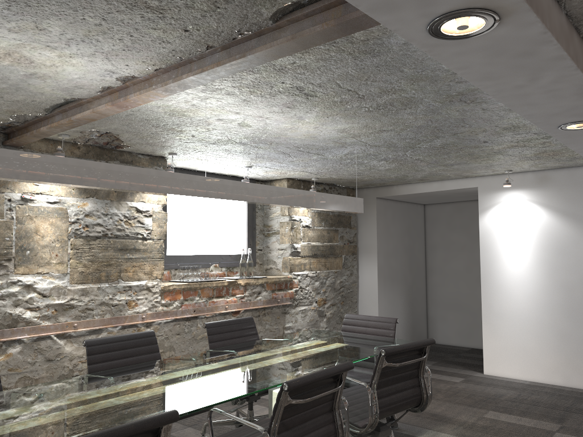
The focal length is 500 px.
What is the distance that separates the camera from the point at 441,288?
722cm

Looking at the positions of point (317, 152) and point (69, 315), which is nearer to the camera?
point (69, 315)

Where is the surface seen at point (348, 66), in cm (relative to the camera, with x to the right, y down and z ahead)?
(25, -67, 221)

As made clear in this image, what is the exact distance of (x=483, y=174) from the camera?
5.42m

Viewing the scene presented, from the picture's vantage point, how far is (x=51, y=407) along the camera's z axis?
81.4 inches

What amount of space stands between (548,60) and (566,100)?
1.95 ft

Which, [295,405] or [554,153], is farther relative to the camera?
[554,153]

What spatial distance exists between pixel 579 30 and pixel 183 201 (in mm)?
3759

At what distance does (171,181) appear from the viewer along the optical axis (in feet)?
8.21

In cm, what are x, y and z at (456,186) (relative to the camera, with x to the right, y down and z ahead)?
(188, -36, 573)

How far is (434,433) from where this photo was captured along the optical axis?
370 cm

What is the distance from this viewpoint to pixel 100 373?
2.64m

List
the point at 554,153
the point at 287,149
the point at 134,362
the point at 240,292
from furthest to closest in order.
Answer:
the point at 240,292 > the point at 554,153 > the point at 287,149 > the point at 134,362

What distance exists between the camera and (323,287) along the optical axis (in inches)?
233

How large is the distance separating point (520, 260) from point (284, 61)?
13.4ft

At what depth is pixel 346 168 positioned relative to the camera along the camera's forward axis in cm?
494

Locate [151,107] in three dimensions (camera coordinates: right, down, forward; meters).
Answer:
(-0.79, -0.62, 2.83)

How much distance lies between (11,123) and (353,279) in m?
4.34

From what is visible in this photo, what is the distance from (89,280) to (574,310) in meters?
4.43

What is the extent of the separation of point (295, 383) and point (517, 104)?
5.26 ft

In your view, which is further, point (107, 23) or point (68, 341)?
point (68, 341)

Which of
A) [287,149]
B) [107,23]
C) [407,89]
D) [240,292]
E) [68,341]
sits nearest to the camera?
[107,23]

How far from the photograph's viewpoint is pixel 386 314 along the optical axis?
6460mm
